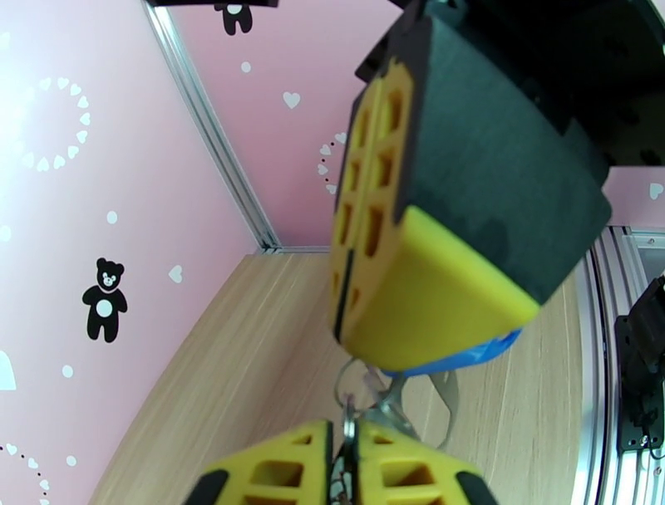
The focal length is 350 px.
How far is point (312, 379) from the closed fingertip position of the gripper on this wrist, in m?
0.410

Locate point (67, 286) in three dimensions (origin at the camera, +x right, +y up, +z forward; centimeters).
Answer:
(-45.6, -4.4, 43.7)

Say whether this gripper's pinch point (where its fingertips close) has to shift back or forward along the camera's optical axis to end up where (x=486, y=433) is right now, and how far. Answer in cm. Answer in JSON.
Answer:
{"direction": "forward", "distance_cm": 24.4}

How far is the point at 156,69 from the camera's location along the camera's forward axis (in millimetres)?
563

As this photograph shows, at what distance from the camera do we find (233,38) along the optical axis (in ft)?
1.747

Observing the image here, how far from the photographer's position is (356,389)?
0.443 metres

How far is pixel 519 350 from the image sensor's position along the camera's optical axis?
1.306 feet

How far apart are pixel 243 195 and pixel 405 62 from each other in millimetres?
767

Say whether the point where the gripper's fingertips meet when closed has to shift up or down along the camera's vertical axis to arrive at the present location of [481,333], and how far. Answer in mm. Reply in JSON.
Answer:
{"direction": "up", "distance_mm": 35}

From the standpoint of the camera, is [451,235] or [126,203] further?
[126,203]

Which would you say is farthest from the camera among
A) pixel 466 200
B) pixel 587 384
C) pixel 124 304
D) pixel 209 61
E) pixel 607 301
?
pixel 209 61

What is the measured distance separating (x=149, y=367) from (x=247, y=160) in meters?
0.482

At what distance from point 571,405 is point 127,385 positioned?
0.706 meters

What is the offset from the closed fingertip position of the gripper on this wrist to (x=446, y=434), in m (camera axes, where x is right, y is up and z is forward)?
(0.116, -0.146, 0.250)

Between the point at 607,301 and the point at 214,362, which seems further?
the point at 214,362

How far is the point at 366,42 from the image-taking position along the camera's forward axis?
0.471m

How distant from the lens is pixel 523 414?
0.331m

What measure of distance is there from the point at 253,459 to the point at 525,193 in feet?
0.246

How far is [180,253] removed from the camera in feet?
2.150

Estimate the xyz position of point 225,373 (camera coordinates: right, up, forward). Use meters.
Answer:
(-0.193, -0.189, 0.541)

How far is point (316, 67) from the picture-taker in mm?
530

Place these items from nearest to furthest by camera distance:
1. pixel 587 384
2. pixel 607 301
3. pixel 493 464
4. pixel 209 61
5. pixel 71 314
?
pixel 493 464 → pixel 587 384 → pixel 607 301 → pixel 71 314 → pixel 209 61

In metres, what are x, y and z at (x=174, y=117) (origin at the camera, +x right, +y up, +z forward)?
(-0.350, 0.301, 0.621)

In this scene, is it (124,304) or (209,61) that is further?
(209,61)

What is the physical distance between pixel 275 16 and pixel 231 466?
0.636 meters

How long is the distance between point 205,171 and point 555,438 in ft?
2.582

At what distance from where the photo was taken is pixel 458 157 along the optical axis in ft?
0.151
